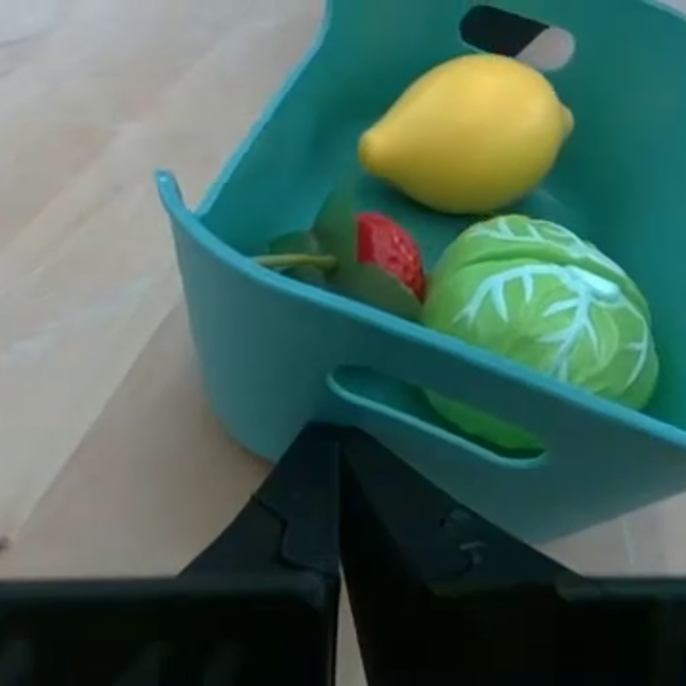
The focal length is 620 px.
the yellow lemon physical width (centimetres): 4.8
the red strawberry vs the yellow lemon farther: yellow lemon
